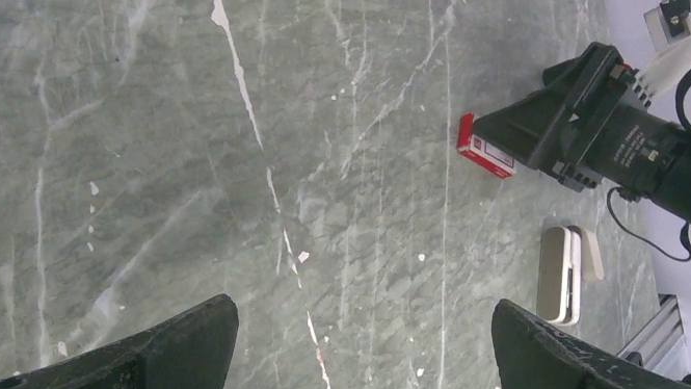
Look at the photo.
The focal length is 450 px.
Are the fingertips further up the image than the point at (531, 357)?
Yes.
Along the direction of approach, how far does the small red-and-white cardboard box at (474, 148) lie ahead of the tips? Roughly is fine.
25cm.
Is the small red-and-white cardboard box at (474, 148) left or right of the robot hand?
Right.
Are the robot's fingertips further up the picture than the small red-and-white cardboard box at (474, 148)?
No.
